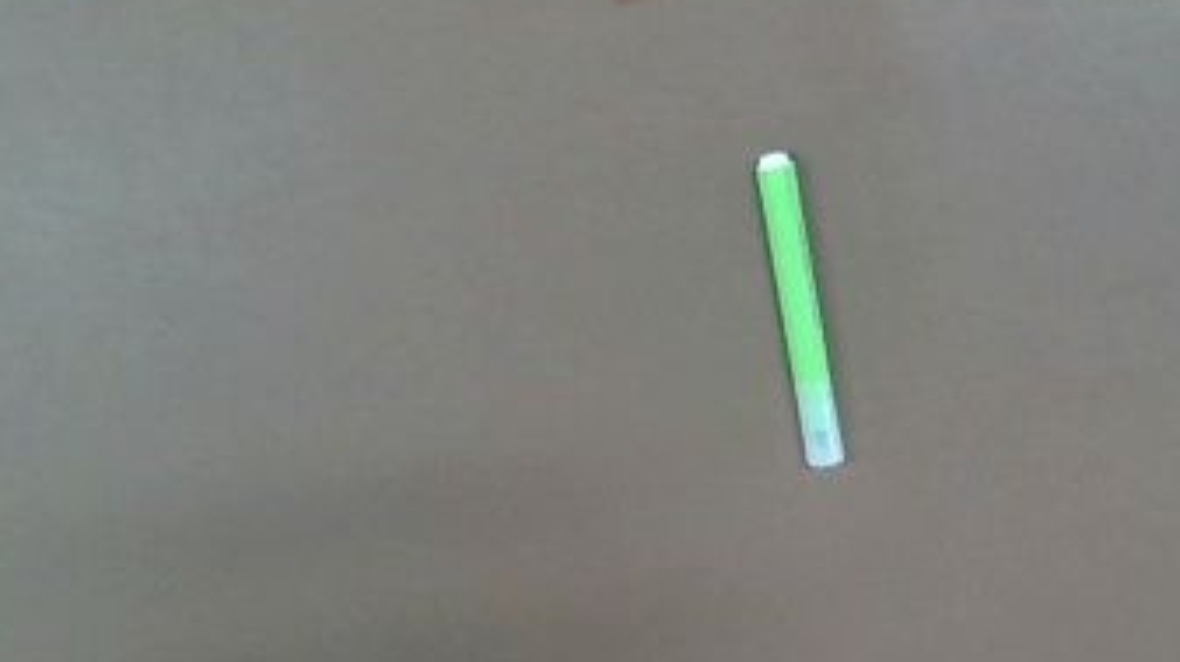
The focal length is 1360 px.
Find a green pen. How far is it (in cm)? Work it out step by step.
Location: (779, 173)
Opposite edges: (773, 156), (826, 467)
Apparent size = sqrt((826 - 773)**2 + (467 - 156)**2) = 315 px
Real size ~ 13.3 cm
Depth = focal length * real size / apparent size = 1360 * 13.3 / 315 = 57.4 cm
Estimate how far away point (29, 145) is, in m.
0.583
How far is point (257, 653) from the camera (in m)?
0.598
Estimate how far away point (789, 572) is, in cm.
58.3
